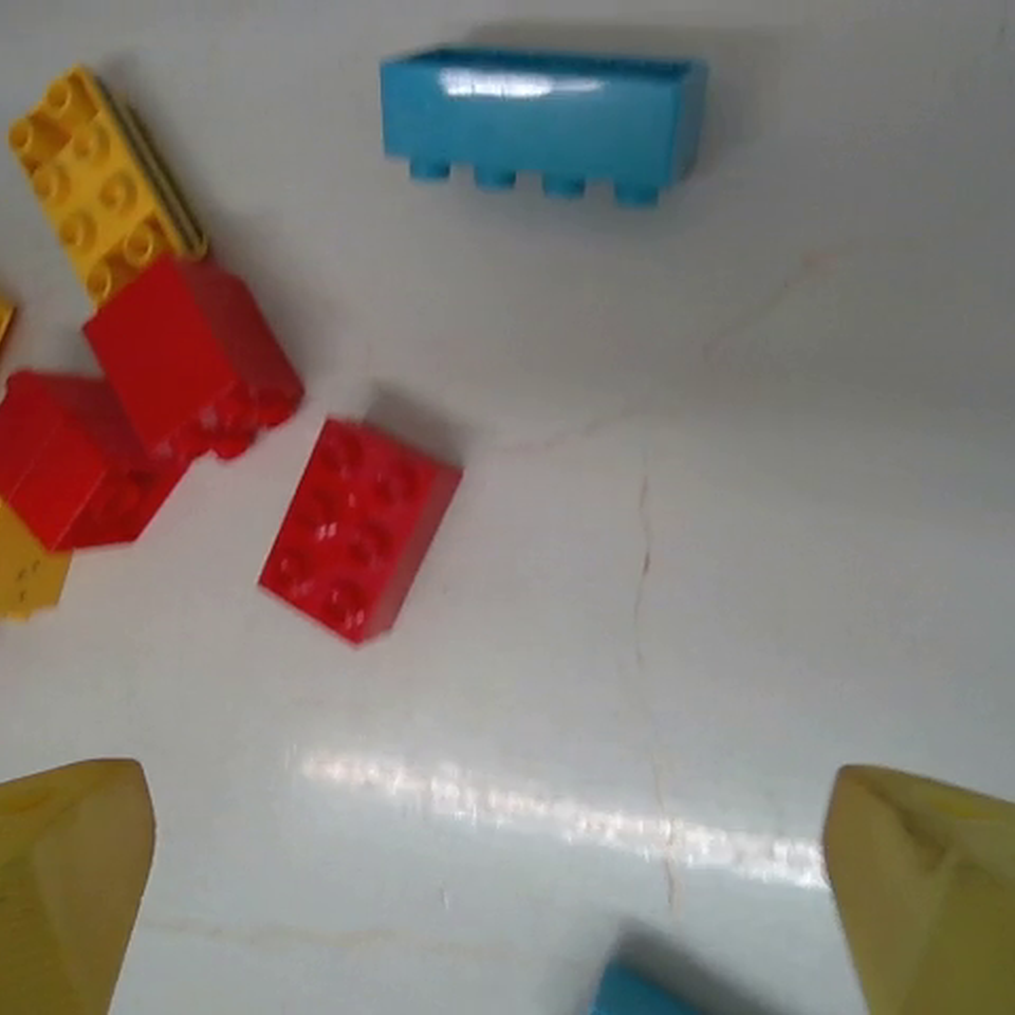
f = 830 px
Input: If the long light blue lego @ [542, 119] were pushed directly away from the flat red lego @ [358, 525], would it move to the left or right in the image?
Output: right
Input: If motion from the flat red lego @ [358, 525]'s position to the long light blue lego @ [542, 119]'s position continued one more equal step, would it end up to the left or right of the long light blue lego @ [542, 119]?
Output: right
